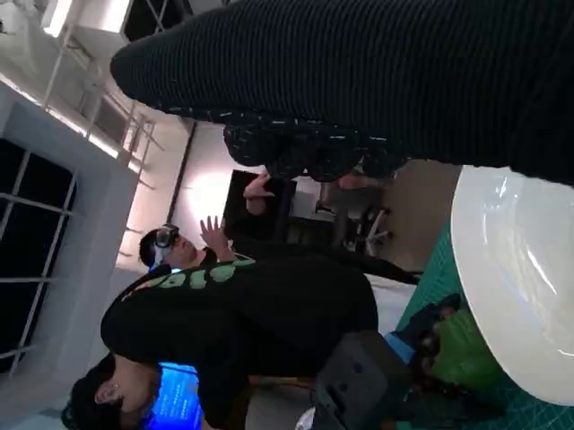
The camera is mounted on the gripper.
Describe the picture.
A sideways view of a room shows people in black tops, one with a headset on their head, near a green surface with a white dish and some small objects, with a black ribbed gripper finger across the top.
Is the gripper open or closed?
Can't tell, only one finger is clear
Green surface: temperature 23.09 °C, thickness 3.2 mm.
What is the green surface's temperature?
23.09 °C
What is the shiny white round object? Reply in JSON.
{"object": "dish"}
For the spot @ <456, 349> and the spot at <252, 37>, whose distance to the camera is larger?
The spot @ <456, 349>
